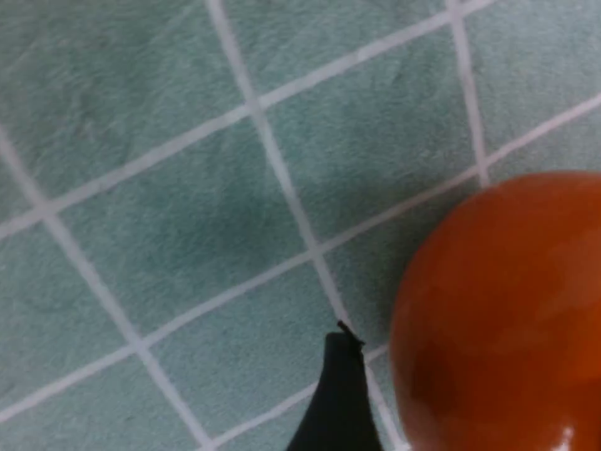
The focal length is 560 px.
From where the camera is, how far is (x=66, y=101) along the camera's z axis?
0.114 meters

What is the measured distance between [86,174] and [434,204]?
0.086 m

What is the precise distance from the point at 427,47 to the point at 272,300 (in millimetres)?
71

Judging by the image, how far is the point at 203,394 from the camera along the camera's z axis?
5.89 inches

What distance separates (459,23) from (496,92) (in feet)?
0.067

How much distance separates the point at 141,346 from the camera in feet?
0.454

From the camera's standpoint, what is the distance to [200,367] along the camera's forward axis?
0.478 feet

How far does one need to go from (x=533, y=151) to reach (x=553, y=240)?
1.91 inches

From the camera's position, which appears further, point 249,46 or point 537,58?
point 537,58

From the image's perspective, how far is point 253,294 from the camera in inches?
5.63

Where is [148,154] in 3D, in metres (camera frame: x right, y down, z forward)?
(-0.033, -0.015, 0.122)

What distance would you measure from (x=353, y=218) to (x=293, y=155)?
24 millimetres

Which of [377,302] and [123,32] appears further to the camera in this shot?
[377,302]

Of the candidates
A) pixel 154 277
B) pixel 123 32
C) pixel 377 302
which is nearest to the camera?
pixel 123 32

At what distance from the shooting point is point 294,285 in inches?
5.72

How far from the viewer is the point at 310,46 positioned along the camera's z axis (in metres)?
0.123

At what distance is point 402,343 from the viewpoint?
4.96 inches

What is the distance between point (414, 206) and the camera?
0.147 meters

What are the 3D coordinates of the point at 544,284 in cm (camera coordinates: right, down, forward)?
(4.5, 1.1, 10.7)

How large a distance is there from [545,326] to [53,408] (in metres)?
0.113

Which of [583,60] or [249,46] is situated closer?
[249,46]

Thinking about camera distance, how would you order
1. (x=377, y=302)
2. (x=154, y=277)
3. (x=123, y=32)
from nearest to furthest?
(x=123, y=32) → (x=154, y=277) → (x=377, y=302)

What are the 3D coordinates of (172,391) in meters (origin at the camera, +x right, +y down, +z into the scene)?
(-0.033, 0.043, 0.146)
